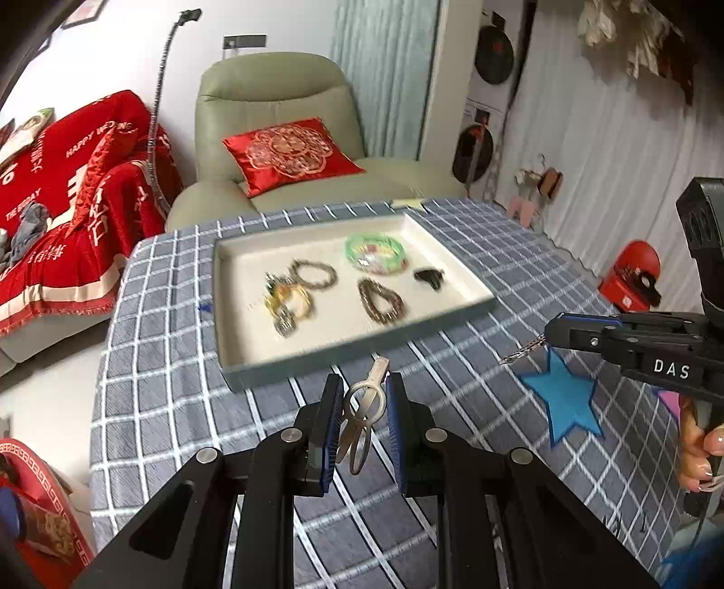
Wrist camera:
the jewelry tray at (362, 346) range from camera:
238 mm.
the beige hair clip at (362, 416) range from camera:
120 mm.
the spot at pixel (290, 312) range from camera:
277 mm.
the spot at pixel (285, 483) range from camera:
61 mm.
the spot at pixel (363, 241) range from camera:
371 mm.
